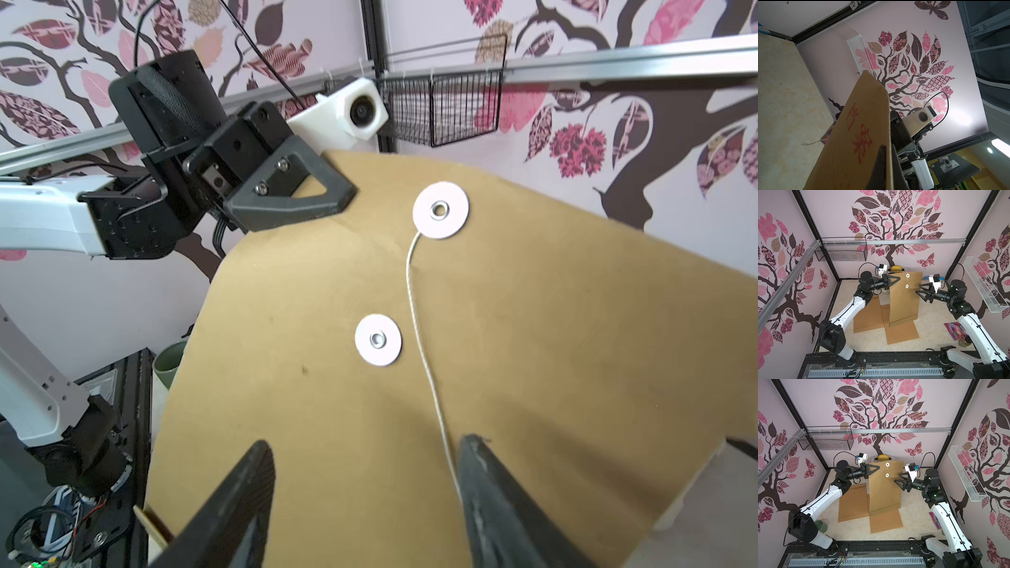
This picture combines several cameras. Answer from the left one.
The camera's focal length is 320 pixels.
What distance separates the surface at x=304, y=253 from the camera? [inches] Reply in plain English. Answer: From where the picture was taken, the surface at x=304, y=253 is about 7.0in away.
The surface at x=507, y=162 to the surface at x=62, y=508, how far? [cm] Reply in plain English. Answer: Measured point to point, the surface at x=507, y=162 and the surface at x=62, y=508 are 90.0cm apart.
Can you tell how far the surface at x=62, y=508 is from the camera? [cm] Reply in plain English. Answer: The depth of the surface at x=62, y=508 is 45.8cm.
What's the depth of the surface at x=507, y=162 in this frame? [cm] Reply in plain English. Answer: In camera coordinates, the surface at x=507, y=162 has a depth of 61.4cm.
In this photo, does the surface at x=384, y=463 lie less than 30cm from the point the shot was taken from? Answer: Yes.
